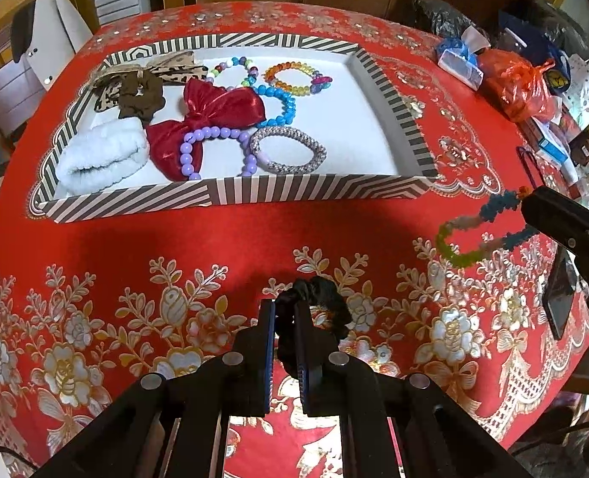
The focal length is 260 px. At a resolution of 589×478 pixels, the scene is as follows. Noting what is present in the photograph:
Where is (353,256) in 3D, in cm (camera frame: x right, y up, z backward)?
(4.4, -1.3, -19.3)

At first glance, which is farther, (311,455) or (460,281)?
(460,281)

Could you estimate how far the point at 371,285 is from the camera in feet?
0.611

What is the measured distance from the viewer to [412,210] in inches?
8.69

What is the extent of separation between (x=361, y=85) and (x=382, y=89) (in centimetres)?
4.2

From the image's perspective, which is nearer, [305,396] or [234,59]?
[305,396]

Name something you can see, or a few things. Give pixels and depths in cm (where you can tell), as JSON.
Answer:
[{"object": "black scrunchie", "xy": [320, 309]}, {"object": "red bow", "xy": [209, 120], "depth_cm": 19.6}, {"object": "multicoloured bracelet", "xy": [482, 228]}, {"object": "tabletop", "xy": [200, 245], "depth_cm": 17.6}, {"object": "white scrunchie", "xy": [102, 159], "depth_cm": 15.6}, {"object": "striped tray", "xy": [329, 189], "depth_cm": 18.7}]

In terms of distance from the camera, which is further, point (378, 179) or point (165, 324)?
point (378, 179)

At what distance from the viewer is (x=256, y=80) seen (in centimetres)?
25.3

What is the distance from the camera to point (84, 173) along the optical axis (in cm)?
15.3

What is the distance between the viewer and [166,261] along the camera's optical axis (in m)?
0.167

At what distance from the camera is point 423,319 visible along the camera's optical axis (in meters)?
0.183

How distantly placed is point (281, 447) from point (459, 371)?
0.156 meters

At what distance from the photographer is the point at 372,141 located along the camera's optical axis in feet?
0.793

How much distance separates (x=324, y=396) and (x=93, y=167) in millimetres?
217

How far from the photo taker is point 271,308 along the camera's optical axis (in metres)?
0.107

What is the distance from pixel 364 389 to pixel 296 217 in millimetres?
147

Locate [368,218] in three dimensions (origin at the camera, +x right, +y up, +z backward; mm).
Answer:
(60, 17, -208)
